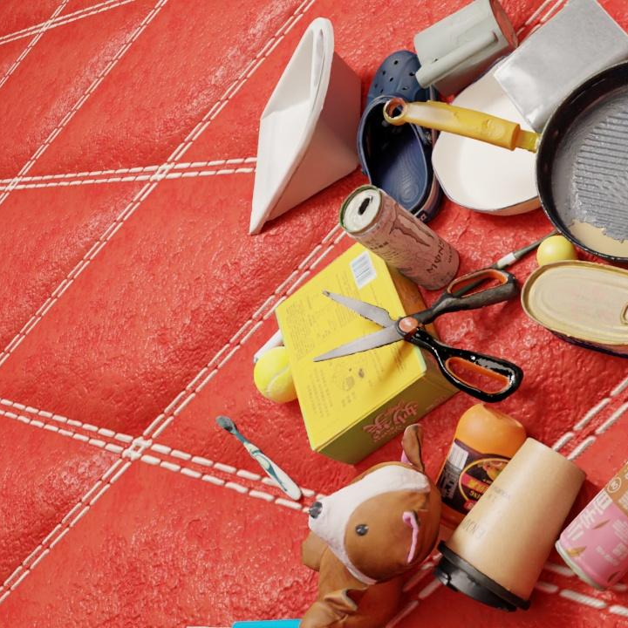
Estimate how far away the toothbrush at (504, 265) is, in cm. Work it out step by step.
Edges: (456, 296), (556, 230)
True size across the view ≈ 12.8 cm
Size in the image = √((556 − 456)² + (296 − 230)²) = 120 px
Focal length ≈ 800 px
Distance from the camera = focal length × true size / size in the image = 800 × 12.8 / 120 = 85.3 cm
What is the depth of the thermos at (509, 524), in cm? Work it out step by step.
Edges: (541, 443), (473, 598)
True size across the view ≈ 14.7 cm
Size in the image = √((541 − 473)² + (598 − 443)²) = 169 px
Distance from the camera = focal length × true size / size in the image = 800 × 14.7 / 169 = 69.6 cm
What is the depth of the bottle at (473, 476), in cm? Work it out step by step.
Edges: (526, 430), (440, 539)
True size across the view ≈ 13.0 cm
Size in the image = √((526 − 440)² + (539 − 430)²) = 139 px
Distance from the camera = focal length × true size / size in the image = 800 × 13.0 / 139 = 74.8 cm
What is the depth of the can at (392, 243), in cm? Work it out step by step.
Edges: (346, 197), (454, 277)
True size across the view ≈ 14.4 cm
Size in the image = √((454 − 346)² + (277 − 197)²) = 134 px
Distance from the camera = focal length × true size / size in the image = 800 × 14.4 / 134 = 86.0 cm
